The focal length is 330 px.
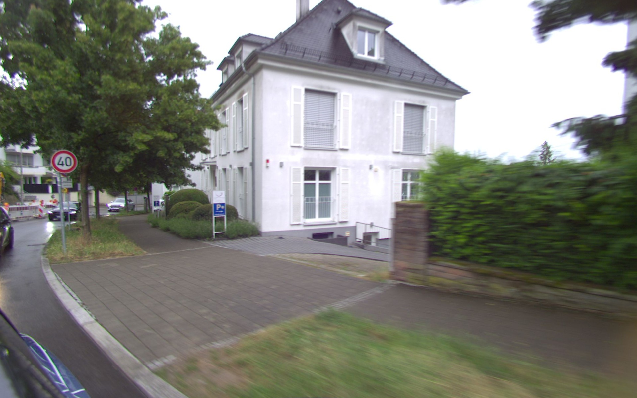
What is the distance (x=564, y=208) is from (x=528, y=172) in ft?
2.01

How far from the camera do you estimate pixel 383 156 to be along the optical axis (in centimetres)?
1483

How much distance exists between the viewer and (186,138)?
32.2 feet

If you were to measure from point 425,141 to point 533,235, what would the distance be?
12155 millimetres

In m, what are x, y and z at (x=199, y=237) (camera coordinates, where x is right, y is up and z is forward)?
(-4.12, -1.39, 11.97)

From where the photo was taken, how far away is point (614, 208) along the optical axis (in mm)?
4016

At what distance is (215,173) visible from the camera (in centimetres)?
2009

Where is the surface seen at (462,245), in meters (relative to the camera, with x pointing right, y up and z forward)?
(2.40, -0.74, 5.33)

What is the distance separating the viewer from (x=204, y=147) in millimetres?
10889

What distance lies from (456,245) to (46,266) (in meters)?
8.66

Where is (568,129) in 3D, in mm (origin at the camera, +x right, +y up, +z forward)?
(4425, 1150, 5746)

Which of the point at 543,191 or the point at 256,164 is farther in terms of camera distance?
the point at 256,164

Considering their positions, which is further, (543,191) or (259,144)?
(259,144)

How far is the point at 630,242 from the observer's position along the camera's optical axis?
389cm

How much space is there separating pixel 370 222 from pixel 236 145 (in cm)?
715

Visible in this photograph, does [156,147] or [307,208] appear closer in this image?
[156,147]

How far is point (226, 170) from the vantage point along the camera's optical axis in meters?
17.3

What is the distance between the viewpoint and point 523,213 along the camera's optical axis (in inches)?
183

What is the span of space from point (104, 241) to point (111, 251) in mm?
1839

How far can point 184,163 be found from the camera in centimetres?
1031

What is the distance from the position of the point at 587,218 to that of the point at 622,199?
407 millimetres

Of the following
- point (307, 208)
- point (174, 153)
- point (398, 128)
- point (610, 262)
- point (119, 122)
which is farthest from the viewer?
point (398, 128)

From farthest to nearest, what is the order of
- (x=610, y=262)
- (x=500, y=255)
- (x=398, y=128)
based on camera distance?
(x=398, y=128)
(x=500, y=255)
(x=610, y=262)
